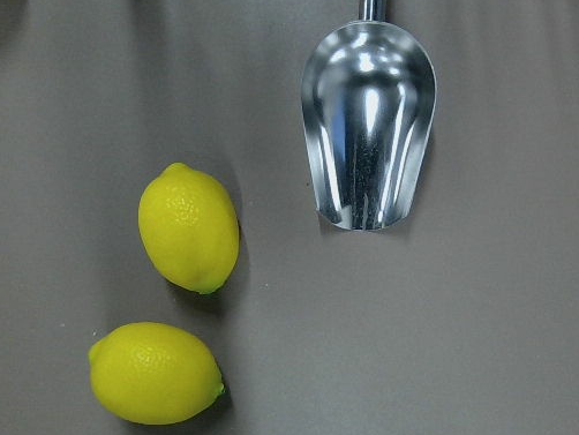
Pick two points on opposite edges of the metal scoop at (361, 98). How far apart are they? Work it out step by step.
Real size ≈ 9.5 cm
Opposite edges: (302, 98), (435, 98)
Size in the image = 435 - 302 = 133 px
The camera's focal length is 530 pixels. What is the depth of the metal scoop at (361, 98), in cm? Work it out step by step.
Distance = focal length * real size / size in the image = 530 * 9.5 / 133 = 37.9 cm
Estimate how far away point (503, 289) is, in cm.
41.8
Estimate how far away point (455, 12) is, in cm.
41.9
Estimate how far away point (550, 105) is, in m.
0.421
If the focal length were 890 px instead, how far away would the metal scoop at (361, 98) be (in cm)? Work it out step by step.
Distance = focal length * real size / size in the image = 890 * 9.5 / 133 = 63.6 cm
